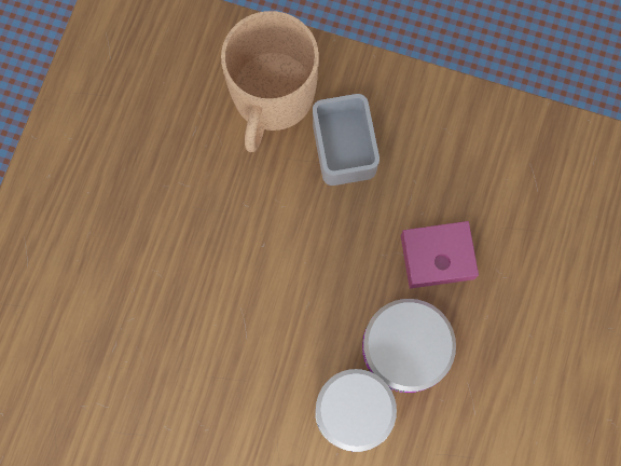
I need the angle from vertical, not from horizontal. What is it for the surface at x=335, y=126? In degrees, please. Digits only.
90

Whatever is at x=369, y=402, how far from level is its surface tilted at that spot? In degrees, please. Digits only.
0

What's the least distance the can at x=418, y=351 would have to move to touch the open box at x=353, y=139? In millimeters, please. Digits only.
127

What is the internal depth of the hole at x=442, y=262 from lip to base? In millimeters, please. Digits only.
8

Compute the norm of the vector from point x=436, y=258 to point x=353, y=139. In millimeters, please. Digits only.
146

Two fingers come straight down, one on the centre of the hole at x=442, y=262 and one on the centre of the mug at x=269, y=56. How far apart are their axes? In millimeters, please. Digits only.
242

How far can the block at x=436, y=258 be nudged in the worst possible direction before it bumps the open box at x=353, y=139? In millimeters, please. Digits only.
64

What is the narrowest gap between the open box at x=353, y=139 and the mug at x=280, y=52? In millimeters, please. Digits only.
5

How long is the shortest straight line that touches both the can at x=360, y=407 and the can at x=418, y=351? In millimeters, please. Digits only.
6

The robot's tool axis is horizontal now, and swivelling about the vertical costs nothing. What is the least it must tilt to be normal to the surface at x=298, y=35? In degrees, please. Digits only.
1

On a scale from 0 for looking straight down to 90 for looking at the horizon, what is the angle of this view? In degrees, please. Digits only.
12

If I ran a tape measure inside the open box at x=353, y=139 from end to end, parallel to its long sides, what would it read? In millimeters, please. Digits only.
68

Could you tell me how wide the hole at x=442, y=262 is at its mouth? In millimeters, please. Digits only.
15

